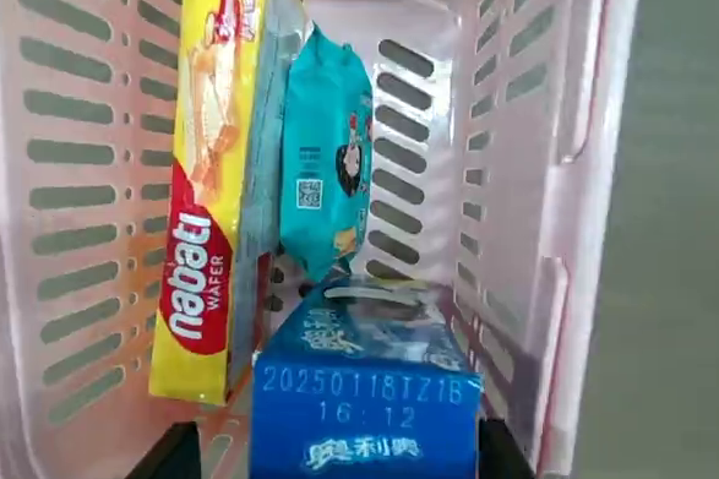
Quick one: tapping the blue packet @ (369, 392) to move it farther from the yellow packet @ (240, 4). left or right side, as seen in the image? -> left
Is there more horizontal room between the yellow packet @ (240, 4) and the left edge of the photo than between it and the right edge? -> no
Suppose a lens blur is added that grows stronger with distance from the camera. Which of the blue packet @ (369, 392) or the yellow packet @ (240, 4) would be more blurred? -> the yellow packet
